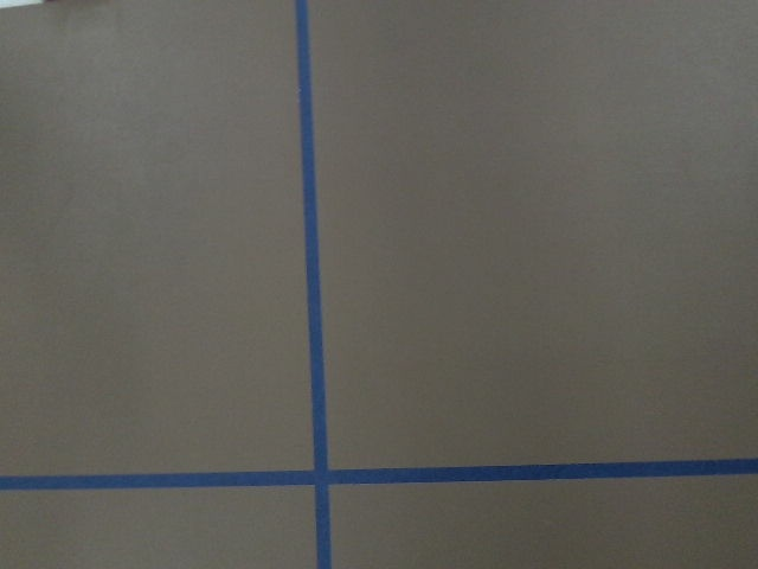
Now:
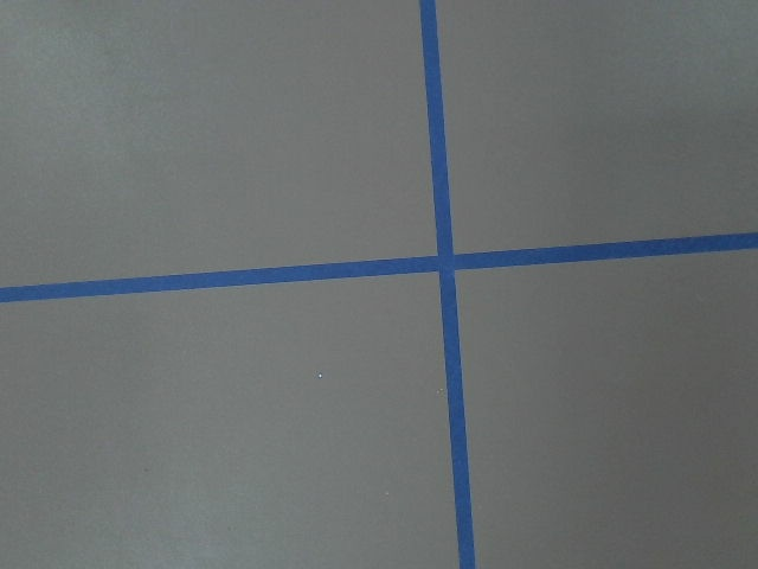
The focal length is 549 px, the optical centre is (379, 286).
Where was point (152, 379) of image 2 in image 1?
out of view
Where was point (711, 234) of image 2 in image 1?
[555, 462]
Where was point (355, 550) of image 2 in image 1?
out of view
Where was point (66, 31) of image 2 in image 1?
[12, 254]
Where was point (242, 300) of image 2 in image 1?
[139, 502]
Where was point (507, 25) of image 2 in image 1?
[380, 269]
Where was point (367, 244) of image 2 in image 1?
[252, 456]
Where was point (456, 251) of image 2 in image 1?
[330, 467]
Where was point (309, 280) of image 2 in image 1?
[199, 487]
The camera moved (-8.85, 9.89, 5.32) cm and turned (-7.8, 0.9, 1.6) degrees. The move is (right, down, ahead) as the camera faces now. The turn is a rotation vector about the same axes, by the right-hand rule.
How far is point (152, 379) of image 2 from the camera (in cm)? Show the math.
Same point in image 1: out of view, so can't triangulate
Depth by eye: about 37.2 cm
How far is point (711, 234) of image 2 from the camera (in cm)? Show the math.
Same point in image 1: (555, 462)
Lens distortion: small
Without the rotation = (555, 462) rotated by (7.8, -0.9, -1.6) degrees = (544, 377)
Parallax in x = 544 - 711 = -167 px
Pixels from centre = 544 - 379 = 165 px
Depth = (focal length * move right - pixels from centre * move ahead) / parallax = (549 * (-8.85) - 165 * 5.32) / (-167) = (-4858.65 - 877.8) / (-167) = -5736.45 / (-167) = 34.4 cm
